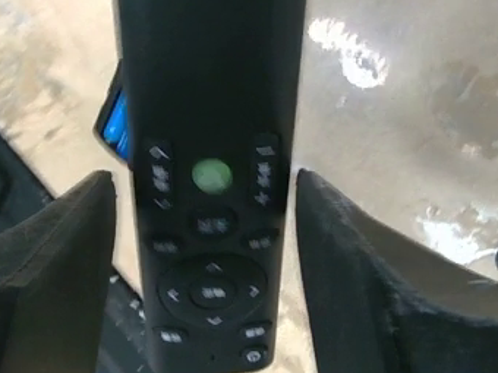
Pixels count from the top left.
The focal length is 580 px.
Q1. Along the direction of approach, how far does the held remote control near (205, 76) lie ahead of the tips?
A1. The fingertips would draw level with the held remote control after a forward move of 5 mm.

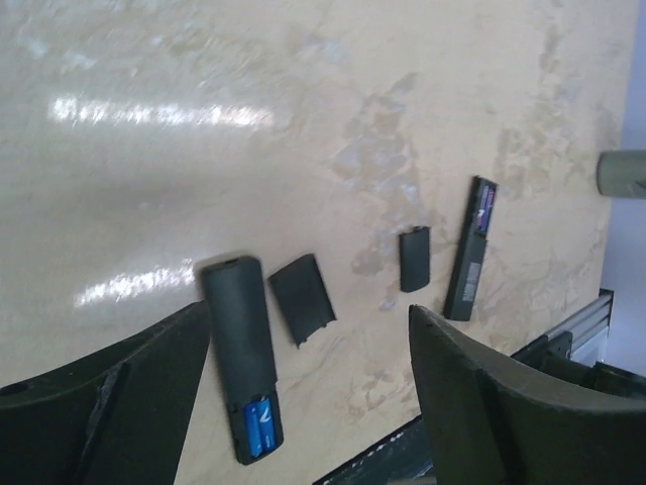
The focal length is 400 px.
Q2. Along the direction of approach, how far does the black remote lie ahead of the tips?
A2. The fingertips would draw level with the black remote after a forward move of 46 mm.

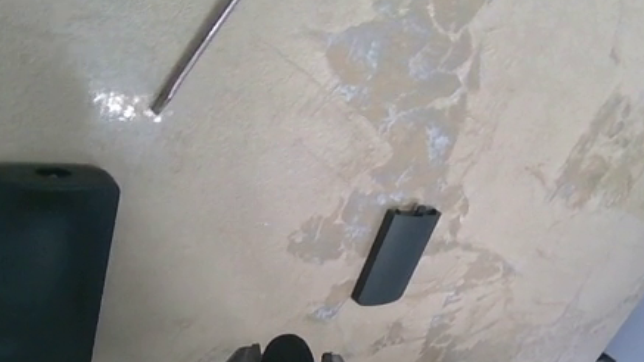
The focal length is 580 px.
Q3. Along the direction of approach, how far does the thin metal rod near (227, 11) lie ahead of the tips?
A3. The fingertips would draw level with the thin metal rod near (227, 11) after a forward move of 92 mm.

